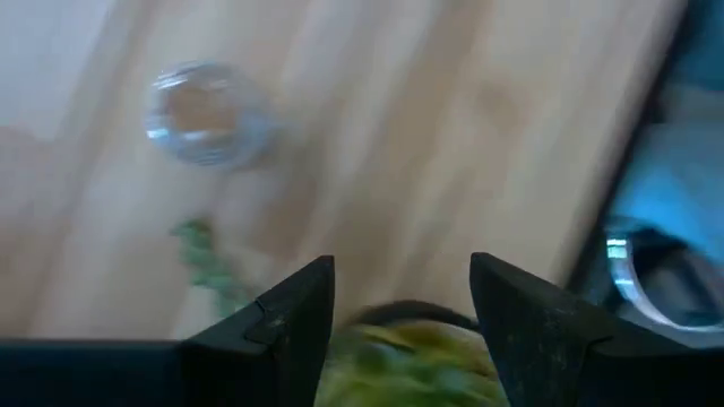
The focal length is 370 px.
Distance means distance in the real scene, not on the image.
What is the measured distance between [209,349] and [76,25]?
0.697ft

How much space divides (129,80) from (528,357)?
20.8cm

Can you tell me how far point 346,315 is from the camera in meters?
0.201

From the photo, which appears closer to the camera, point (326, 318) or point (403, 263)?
point (326, 318)

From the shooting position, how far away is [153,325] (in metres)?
0.189

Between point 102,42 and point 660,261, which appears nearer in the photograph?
point 102,42

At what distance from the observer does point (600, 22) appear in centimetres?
20.8

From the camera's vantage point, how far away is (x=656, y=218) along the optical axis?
0.718ft

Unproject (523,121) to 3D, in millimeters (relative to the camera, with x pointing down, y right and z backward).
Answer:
(-48, 90, -206)

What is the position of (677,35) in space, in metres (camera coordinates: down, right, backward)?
(-0.101, 0.185, -0.214)

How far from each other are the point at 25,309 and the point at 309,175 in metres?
0.157

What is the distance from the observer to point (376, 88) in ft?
0.643

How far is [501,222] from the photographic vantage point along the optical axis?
208 mm

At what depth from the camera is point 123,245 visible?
186 mm

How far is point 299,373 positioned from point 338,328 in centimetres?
13.3

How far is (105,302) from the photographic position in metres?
0.186

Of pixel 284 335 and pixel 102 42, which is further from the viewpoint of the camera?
pixel 102 42
